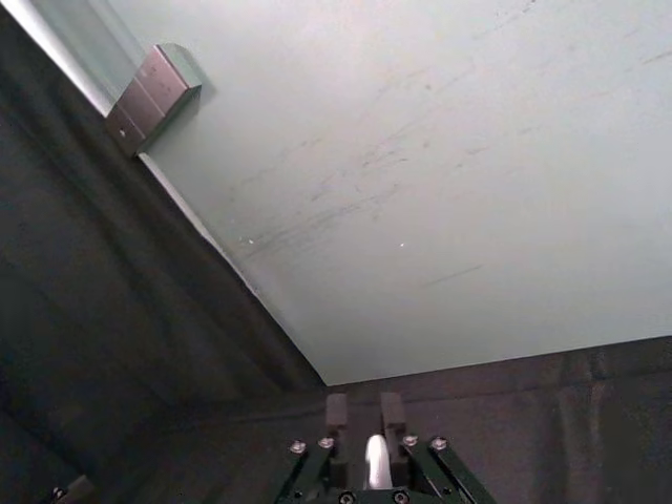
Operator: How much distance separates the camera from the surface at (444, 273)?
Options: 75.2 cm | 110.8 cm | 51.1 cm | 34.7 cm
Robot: 75.2 cm
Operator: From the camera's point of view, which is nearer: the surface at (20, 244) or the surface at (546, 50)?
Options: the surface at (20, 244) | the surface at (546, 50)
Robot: the surface at (546, 50)
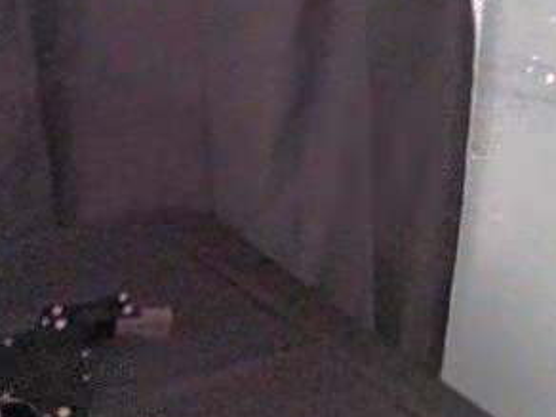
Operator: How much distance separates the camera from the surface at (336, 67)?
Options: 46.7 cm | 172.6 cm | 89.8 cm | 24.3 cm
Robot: 89.8 cm
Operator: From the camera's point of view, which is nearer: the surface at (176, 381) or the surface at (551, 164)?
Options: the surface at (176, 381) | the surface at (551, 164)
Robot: the surface at (176, 381)
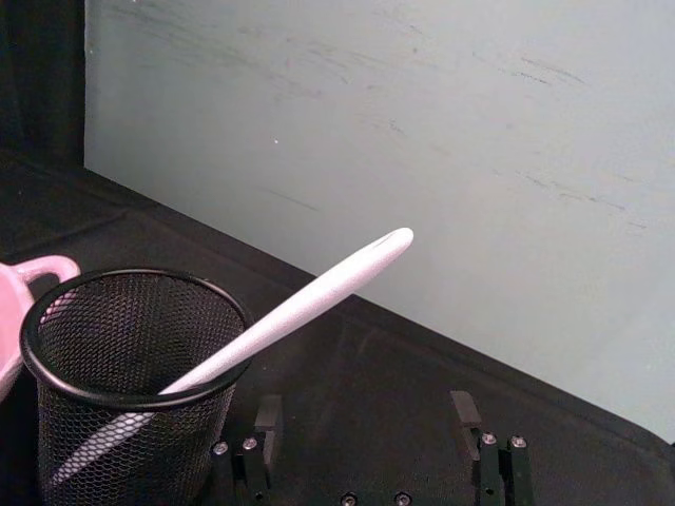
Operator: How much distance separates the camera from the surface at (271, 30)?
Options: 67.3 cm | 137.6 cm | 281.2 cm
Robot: 67.3 cm
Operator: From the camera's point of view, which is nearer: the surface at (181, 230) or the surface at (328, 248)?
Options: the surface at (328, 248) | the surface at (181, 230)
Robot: the surface at (181, 230)
